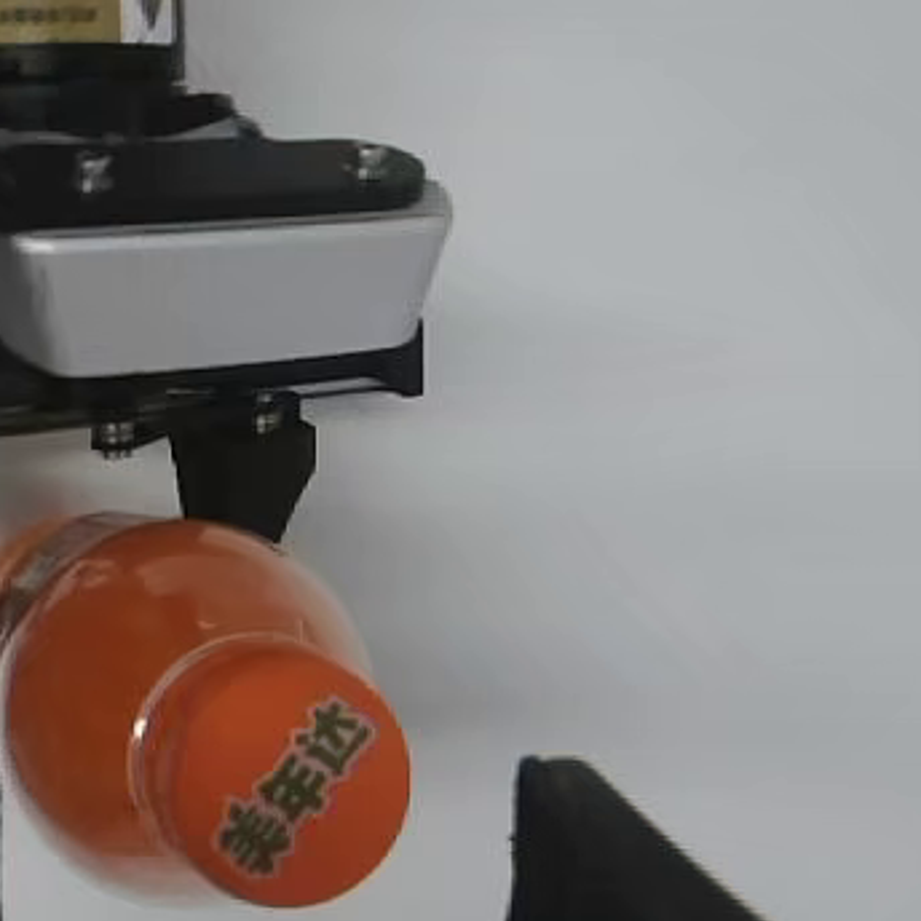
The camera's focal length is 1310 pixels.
- How far apart are the jaw tips and the bottle seen at 199,734? Tell me briefly.
- Distance is 1.2 in.
- Distance from the jaw tips to the orange cap along the approach axis? Tell me briefly.
- Around 1.1 in forward.
